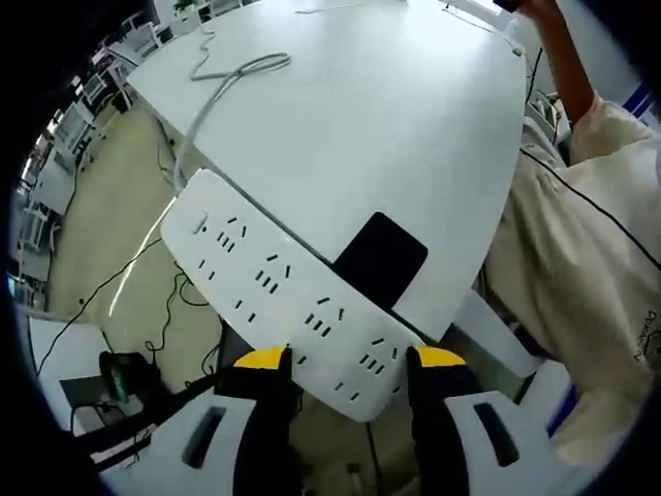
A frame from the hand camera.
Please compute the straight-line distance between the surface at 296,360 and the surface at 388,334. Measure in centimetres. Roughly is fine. That's roughly 6 cm.
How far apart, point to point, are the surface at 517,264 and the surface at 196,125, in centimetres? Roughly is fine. Close to 47 cm.
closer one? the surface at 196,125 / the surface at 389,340 Looks like the surface at 389,340.
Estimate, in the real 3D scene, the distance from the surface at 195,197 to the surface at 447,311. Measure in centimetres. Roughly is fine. I'd say 21 cm.
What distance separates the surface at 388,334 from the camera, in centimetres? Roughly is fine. Its depth is about 12 cm.
